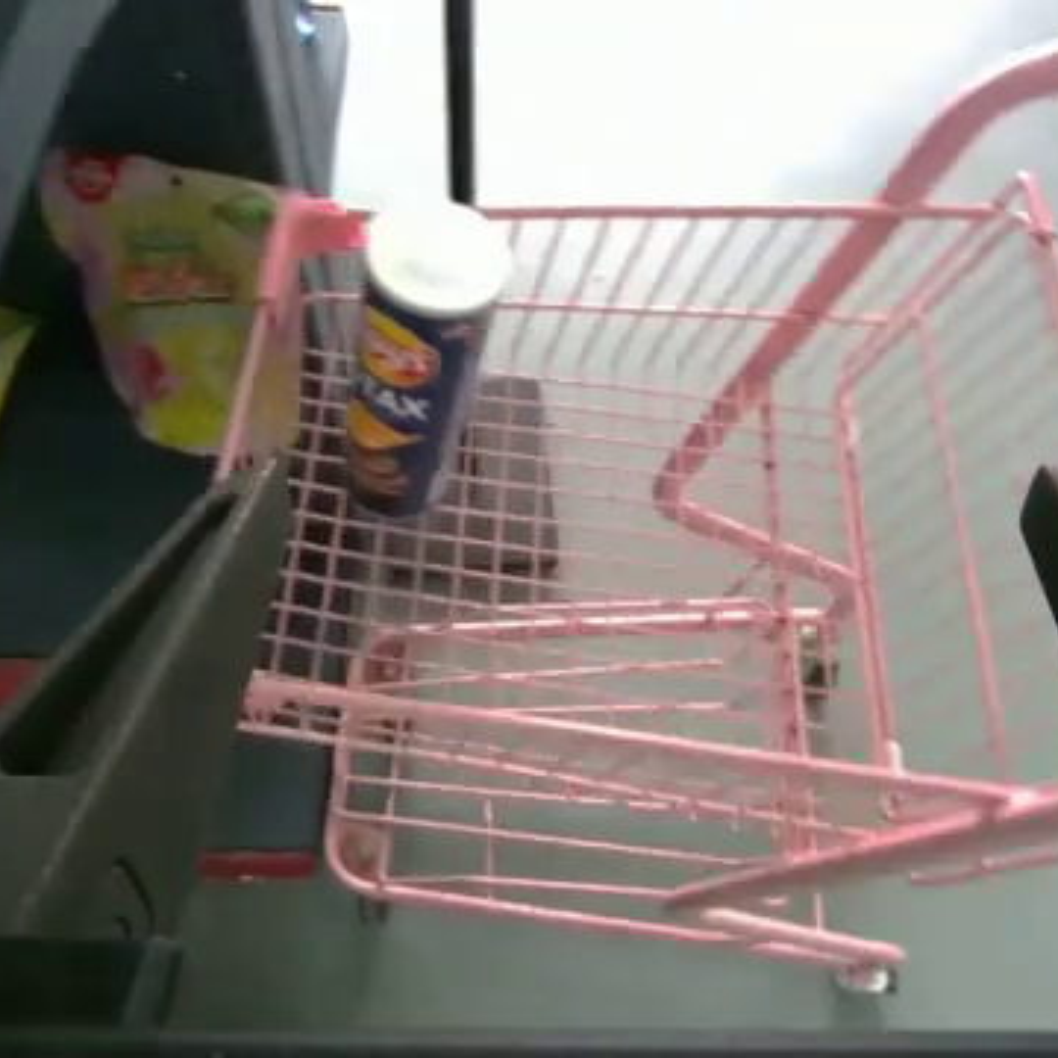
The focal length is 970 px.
Tell me how wide the can at (x=436, y=245) is.
Answer:
6.1cm
